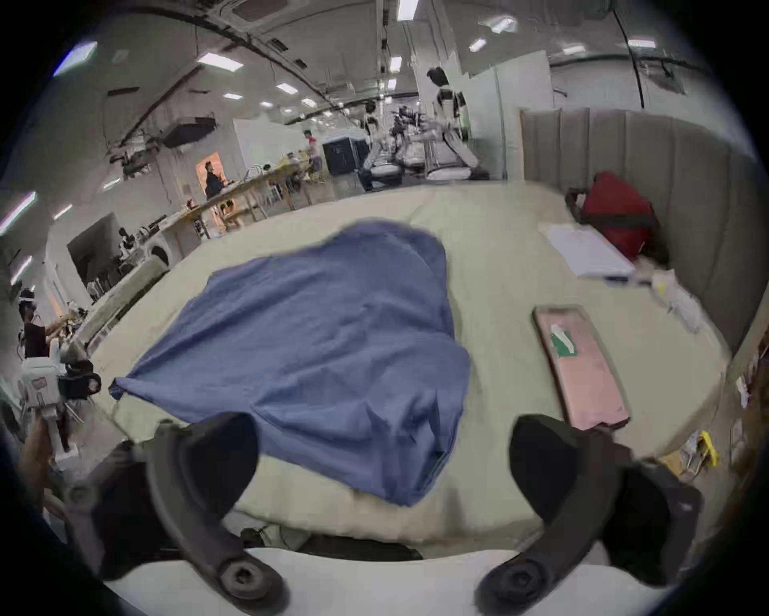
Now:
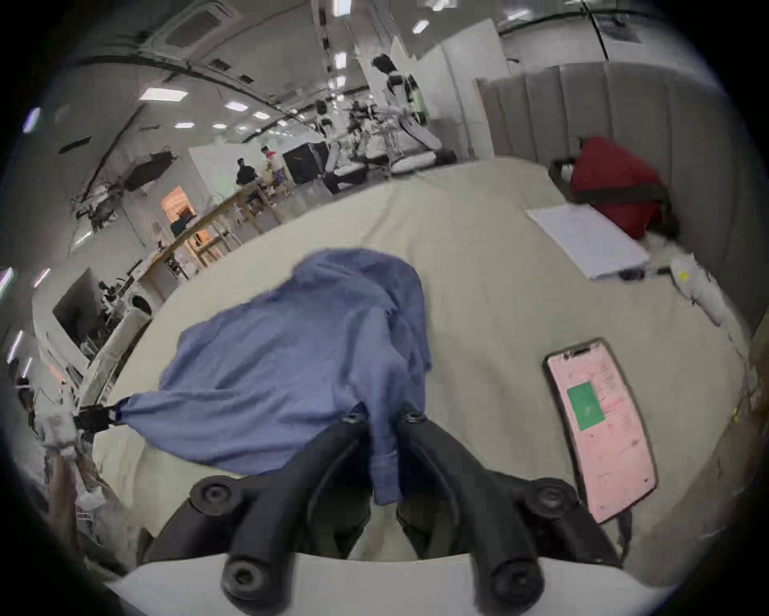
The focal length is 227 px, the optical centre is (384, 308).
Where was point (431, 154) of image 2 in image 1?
[467, 170]
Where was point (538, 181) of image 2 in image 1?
[555, 203]
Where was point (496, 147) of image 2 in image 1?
[526, 172]
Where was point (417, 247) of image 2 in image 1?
[447, 236]
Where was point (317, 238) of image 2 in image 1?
[358, 218]
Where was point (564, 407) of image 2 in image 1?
[548, 343]
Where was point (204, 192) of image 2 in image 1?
[239, 164]
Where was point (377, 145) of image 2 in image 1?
[416, 153]
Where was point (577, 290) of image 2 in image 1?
[567, 279]
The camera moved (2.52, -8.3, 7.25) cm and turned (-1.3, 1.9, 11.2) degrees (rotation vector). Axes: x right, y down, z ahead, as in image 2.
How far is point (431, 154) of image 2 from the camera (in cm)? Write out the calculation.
In image 1: (467, 170)
Lens distortion: too large to triangulate
Depth by eye ~ 189.2 cm
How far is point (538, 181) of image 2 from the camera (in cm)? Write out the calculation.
In image 1: (555, 203)
Lens distortion: too large to triangulate
Depth by eye ~ 45.1 cm
